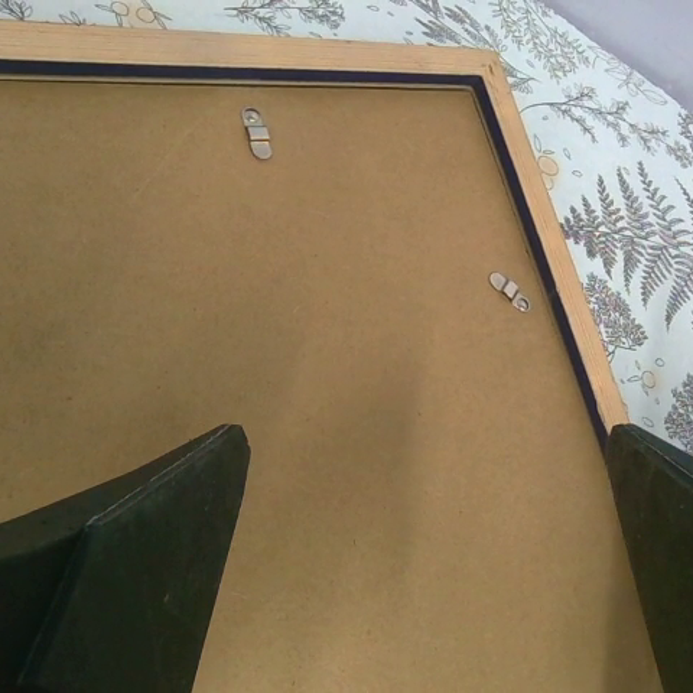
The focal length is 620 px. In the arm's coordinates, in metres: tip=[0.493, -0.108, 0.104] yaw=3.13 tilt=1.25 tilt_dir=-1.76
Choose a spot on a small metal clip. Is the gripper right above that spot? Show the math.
Small metal clip: at (501, 282)
Spot straight below the gripper: (322, 473)
Offset right in the image ≈ 0.076 m
Offset up in the image ≈ 0.089 m
Image right, in the arm's axes = (cos(yaw), sin(yaw)) = (cos(3.13), sin(3.13)) = (-1.000, 0.012)
Image up, in the arm's axes = (-sin(yaw), cos(yaw)) = (-0.012, -1.000)
Move = offset right × image right + offset up × image up = 0.076 × (-1.000, 0.012) + 0.089 × (-0.012, -1.000) = (-0.077, -0.088) m
New position = tip + move = (0.493, -0.108) + (-0.077, -0.088) = (0.416, -0.196) m
Distance to move = √((-0.077)² + (-0.088)²) = 0.117 m
Lined up (within 0.02 m)? 0.117 ≥ 0.02, so no
